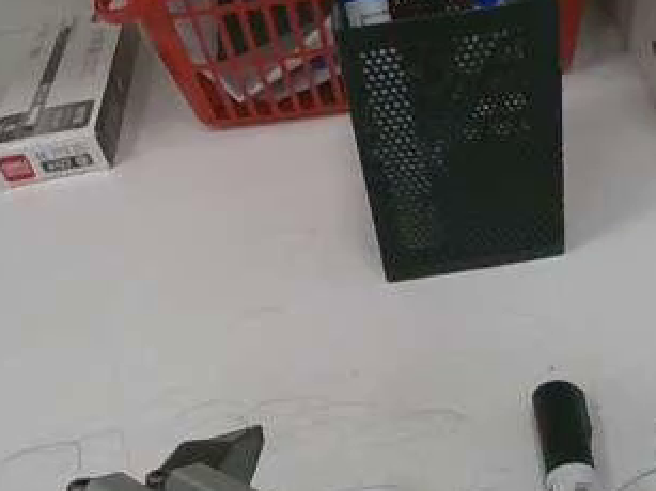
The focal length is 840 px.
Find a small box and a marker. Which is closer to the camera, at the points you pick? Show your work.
Small box: at (58, 122), depth ≈ 41.3 cm
Marker: at (556, 404), depth ≈ 26.2 cm
Compare the depths: 26.2 < 41.3
Closer: marker
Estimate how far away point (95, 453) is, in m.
0.29
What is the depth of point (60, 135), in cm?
40.4
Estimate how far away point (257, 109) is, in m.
0.42
